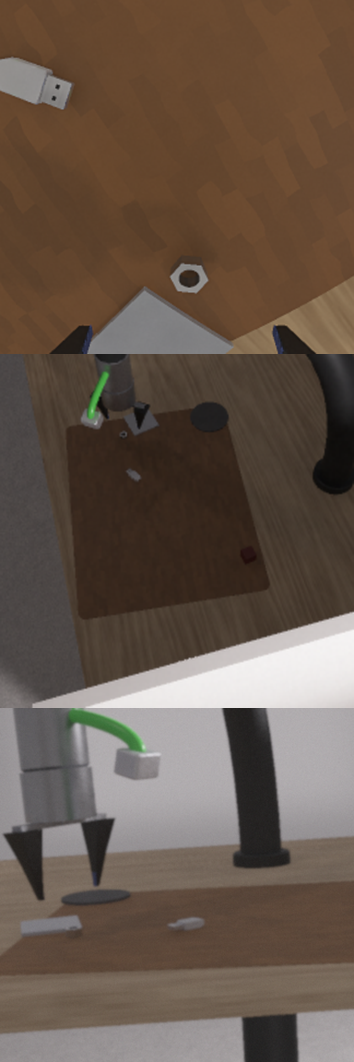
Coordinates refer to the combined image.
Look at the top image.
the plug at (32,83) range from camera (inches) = 6
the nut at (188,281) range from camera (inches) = 7
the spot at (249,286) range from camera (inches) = 7
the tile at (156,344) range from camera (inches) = 7
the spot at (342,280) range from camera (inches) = 7
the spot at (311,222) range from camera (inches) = 7
